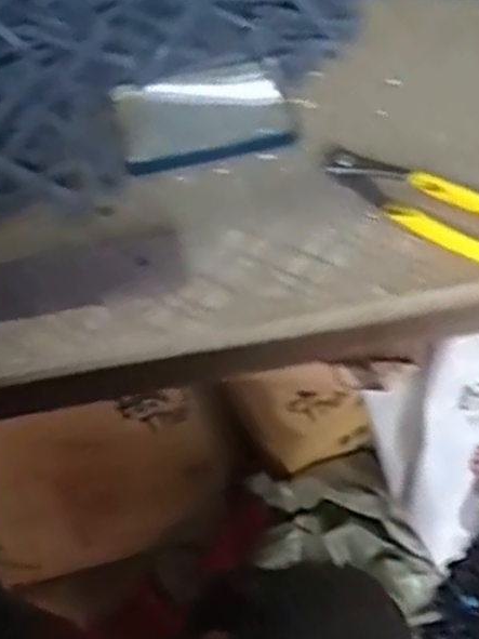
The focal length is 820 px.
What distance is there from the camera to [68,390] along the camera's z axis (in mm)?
505

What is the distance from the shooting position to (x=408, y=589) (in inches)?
38.72

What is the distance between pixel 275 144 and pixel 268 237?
0.095m

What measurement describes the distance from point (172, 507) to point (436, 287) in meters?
0.704

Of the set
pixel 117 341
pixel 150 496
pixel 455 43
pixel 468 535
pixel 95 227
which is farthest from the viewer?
pixel 150 496

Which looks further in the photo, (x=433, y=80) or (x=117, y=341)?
(x=433, y=80)

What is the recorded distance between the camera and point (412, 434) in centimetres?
92.1

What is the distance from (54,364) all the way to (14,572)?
0.783 m

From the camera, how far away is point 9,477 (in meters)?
1.002

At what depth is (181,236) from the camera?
20.84 inches

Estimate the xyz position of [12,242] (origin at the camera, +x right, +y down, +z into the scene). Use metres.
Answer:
(-0.146, -0.049, 0.523)

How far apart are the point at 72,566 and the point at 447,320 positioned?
79.9 cm

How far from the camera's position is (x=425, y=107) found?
24.70 inches

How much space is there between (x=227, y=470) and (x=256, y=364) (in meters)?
0.590

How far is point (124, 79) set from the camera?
2.028ft

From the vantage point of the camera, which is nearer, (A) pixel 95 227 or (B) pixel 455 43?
(A) pixel 95 227

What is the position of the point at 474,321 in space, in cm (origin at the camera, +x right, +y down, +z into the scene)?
(15.8, 0.1, 54.7)

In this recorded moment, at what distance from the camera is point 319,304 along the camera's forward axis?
0.501m

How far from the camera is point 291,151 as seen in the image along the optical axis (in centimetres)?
59.2

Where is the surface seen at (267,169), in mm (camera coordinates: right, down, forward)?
(20, -107, 581)

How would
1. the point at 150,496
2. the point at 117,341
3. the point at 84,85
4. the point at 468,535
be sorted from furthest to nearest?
the point at 150,496
the point at 468,535
the point at 84,85
the point at 117,341

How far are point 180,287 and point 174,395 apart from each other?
411mm
